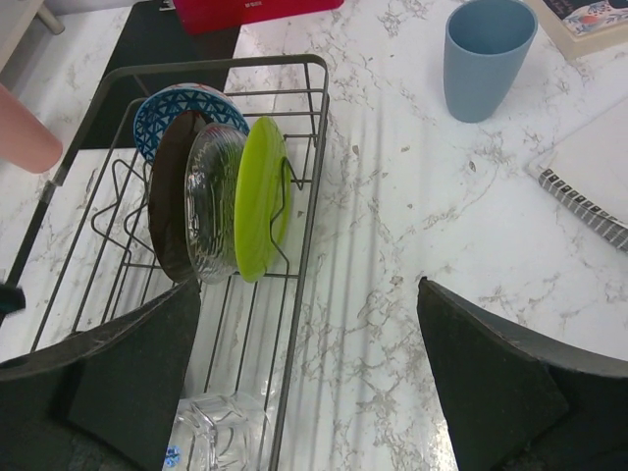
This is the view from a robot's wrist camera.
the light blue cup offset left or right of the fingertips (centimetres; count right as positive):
18.3
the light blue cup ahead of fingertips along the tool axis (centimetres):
32.0
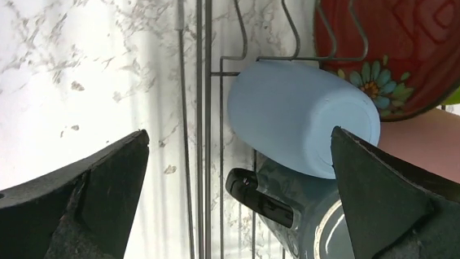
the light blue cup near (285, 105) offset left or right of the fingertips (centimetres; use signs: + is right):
2.7
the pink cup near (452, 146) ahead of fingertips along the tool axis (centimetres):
2.0
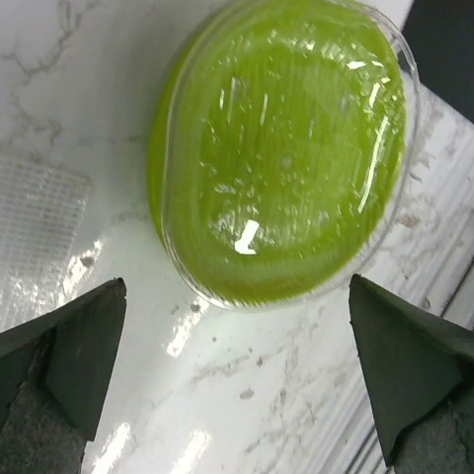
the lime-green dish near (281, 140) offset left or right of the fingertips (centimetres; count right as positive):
2.1
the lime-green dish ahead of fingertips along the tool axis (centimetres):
6.7
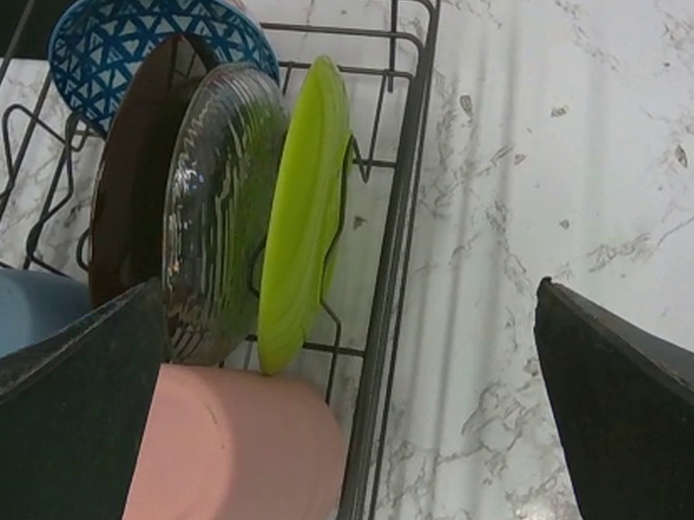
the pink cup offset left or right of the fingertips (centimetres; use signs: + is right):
-3.6
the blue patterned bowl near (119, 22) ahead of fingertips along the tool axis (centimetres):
20.1
